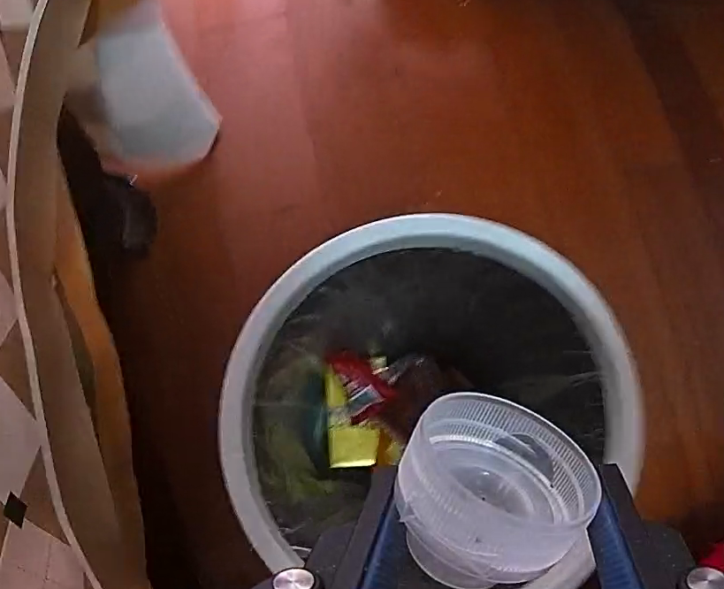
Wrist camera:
In camera coordinates, pixel (176, 68) has a depth of 50 centimetres.
In camera coordinates, the white trash bin @ (280, 304) has a depth of 30 centimetres.
In camera coordinates, pixel (72, 293) has a depth of 31 centimetres.
In camera coordinates, pixel (467, 417) has a depth of 15 centimetres.
